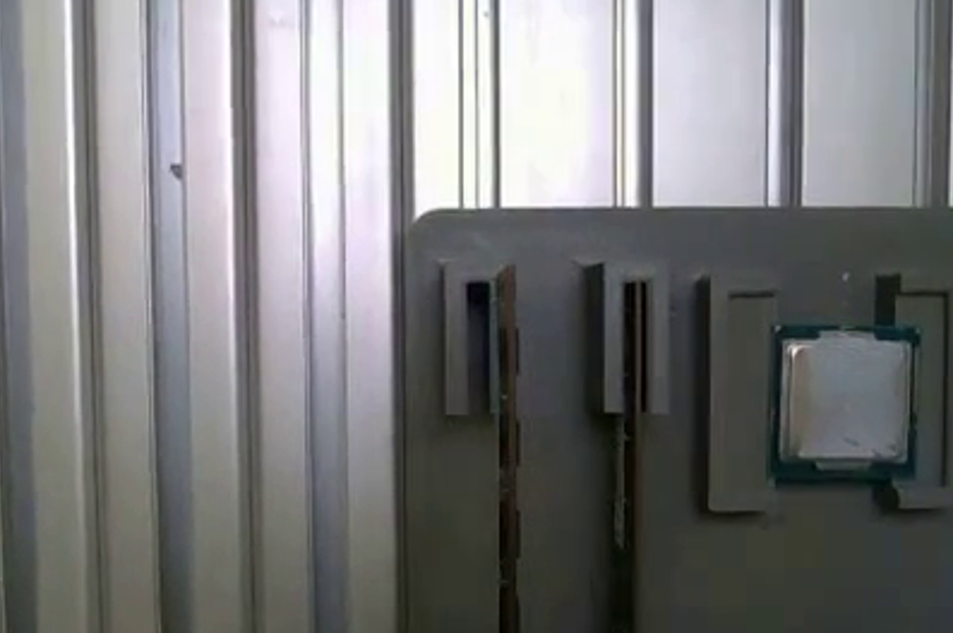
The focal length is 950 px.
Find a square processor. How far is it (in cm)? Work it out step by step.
Position in the image: (841, 413)
Edge pixels: (844, 327), (844, 478)
Size in the image = 478 - 327 = 151 px
Actual size ≈ 3.7 cm
Depth = focal length × actual size / size in the image = 950 × 3.7 / 151 = 23.3 cm
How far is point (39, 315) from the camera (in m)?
0.238
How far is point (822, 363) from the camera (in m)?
0.225
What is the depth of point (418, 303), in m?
0.235
